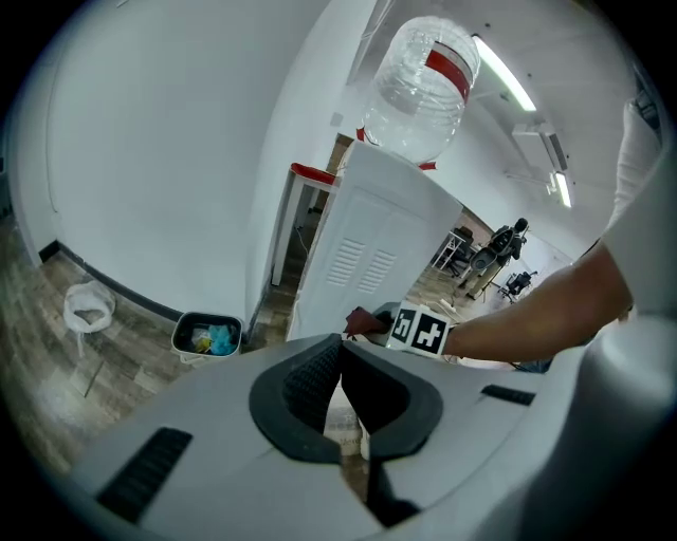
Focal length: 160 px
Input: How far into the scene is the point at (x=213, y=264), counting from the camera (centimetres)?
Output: Its depth is about 41.8 cm.
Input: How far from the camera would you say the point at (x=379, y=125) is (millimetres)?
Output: Around 272 mm.
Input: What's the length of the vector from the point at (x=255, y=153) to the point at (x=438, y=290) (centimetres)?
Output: Approximately 240.3 cm.
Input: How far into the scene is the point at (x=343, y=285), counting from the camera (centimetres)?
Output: Looks like 38.7 cm.
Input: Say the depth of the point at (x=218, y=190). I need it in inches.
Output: 12.3 in.
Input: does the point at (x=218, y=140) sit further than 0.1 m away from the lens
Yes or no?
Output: yes
